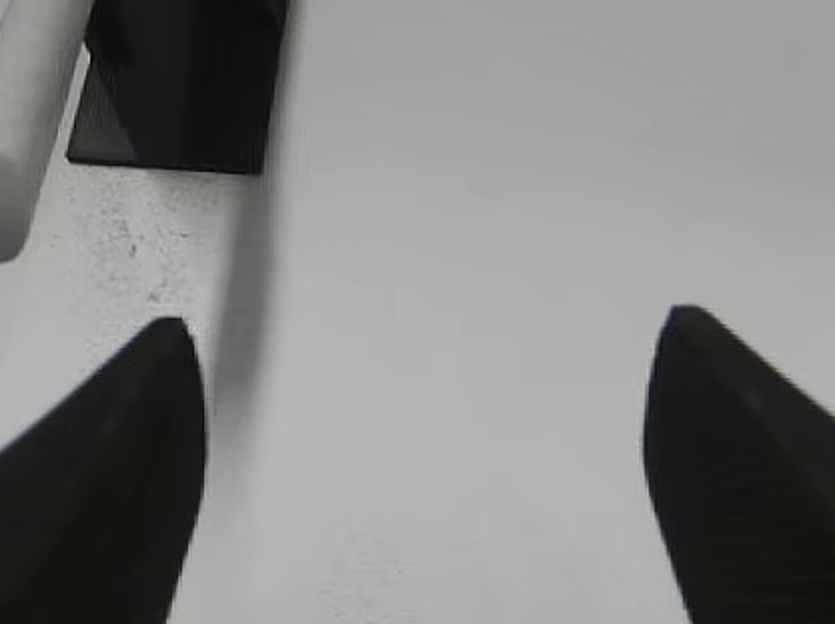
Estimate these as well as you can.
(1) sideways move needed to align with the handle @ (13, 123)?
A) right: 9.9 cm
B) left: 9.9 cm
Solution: B) left: 9.9 cm
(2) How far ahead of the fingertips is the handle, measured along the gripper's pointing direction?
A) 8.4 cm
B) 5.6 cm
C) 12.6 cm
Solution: C) 12.6 cm
